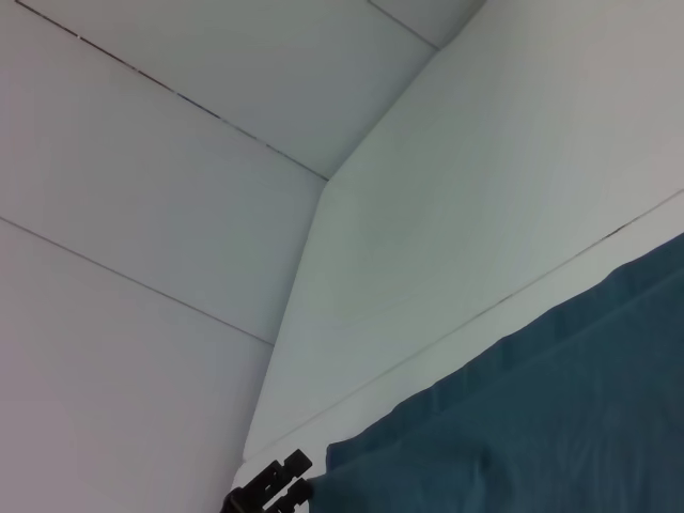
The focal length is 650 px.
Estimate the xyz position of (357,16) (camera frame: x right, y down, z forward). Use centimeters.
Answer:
(1.5, -38.0, 101.7)

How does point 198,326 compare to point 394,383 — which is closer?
point 394,383

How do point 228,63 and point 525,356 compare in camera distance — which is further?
point 228,63

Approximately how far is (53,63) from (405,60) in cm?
59.3

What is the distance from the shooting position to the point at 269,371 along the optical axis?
1.066 m

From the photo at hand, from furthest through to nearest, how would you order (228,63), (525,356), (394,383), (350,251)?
(228,63) → (350,251) → (394,383) → (525,356)

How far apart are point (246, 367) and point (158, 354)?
0.147 meters

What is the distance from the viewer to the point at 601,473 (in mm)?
356

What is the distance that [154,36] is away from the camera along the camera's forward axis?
3.578ft

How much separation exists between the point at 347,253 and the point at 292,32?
37.6 cm

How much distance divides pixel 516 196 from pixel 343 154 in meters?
0.702

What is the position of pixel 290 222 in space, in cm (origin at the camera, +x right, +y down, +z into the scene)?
(-11.2, -7.2, 124.8)

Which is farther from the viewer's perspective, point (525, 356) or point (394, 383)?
point (394, 383)

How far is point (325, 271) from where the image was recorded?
3.443 feet

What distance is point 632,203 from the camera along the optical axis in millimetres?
442

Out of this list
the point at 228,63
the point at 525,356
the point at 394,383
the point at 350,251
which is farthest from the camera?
the point at 228,63

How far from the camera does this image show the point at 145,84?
3.891 ft

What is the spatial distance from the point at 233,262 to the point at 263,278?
0.203 feet

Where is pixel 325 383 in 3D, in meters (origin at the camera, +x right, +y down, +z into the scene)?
(-0.028, 0.154, 0.808)

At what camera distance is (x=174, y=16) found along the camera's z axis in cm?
105.5

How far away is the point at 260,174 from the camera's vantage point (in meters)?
1.249

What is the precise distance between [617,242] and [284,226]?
2.820 feet

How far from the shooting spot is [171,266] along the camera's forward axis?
1.092 metres
